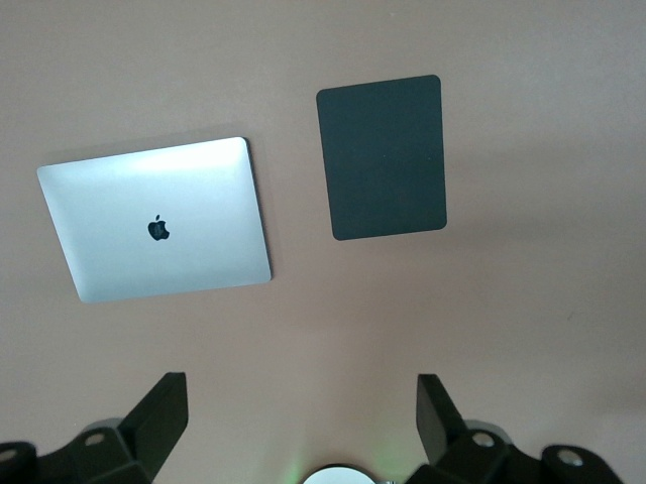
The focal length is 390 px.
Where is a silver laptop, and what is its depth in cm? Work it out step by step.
Position in the image: (153, 222)
Edge pixels: (59, 238), (259, 208)
Size in pixels = √((259 − 59)² + (238 − 208)²) = 202 px
Actual size ≈ 30.7 cm
Depth = focal length × actual size / size in pixels = 390 × 30.7 / 202 = 59.3 cm
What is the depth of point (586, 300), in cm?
59.3
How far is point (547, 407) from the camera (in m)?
0.648
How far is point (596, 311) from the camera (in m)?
0.597
